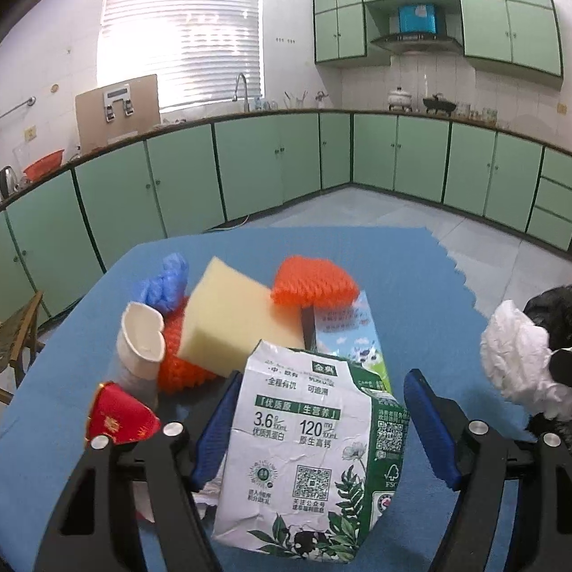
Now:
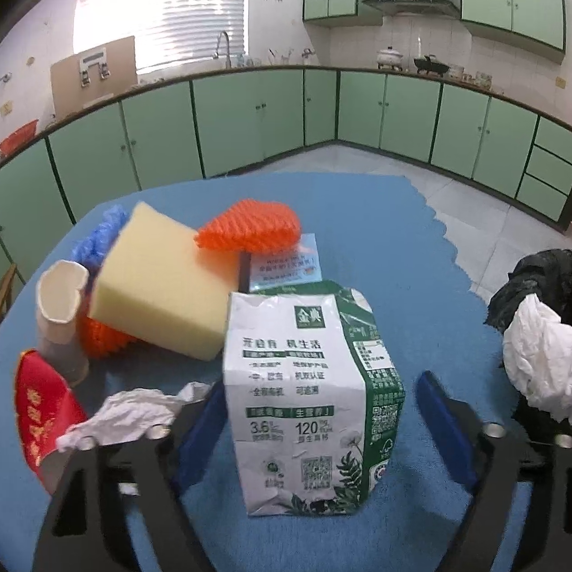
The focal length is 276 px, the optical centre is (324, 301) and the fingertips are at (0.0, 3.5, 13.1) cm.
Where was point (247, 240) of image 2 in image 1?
[316, 298]
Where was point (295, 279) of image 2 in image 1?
[353, 328]
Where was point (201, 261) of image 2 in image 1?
[272, 312]
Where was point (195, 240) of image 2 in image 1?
[271, 297]
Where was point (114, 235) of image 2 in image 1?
[180, 282]
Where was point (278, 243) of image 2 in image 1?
[341, 300]
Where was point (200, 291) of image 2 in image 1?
[276, 337]
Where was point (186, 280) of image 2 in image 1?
[261, 328]
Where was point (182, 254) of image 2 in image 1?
[255, 306]
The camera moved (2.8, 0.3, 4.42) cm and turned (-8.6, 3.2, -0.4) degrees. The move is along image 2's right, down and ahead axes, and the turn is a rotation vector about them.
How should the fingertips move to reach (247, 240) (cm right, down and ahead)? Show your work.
Same point in image 1: (316, 298)
Lens distortion: too large to triangulate
Depth by eye ≈ 15.9 cm
Right of the camera ≈ -4.6 cm
Down from the camera ≈ -3.6 cm
Offset = (right, down, depth) - fingertips = (-4.6, -3.6, 15.9) - (0.0, 3.5, 13.1) = (-4.6, -7.1, 2.8) cm
Between the fingers? no
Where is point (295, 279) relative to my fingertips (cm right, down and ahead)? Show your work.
Same point in image 1: (353, 328)
Lens distortion: small
Corrected for the turn = (353, 328) rotated by (8.6, -3.2, 0.4) degrees = (337, 287)
Disparity in x = 337 - 295 = 42 px
Pixels from centre = 337 - 324 = 13 px
Depth = (focal length * move right - pixels from centre * move ahead) / disparity = (276 * 2.8 - 13 * 4.42) / 42 = (772.8 - 57.46) / 42 = 715.34 / 42 = 17.0 cm
Right of the camera = (x - centre x) * depth / focal length = (295 - 324) * 17.0 / 276 = -1.8 cm
Down from the camera = (y - centre y) * depth / focal length = (279 - 301) * 17.0 / 276 = -1.4 cm
Offset = (right, down, depth) - fingertips = (-1.8, -1.4, 17.0) - (0.0, 3.5, 13.1) = (-1.8, -4.9, 3.9) cm
Between the fingers? no
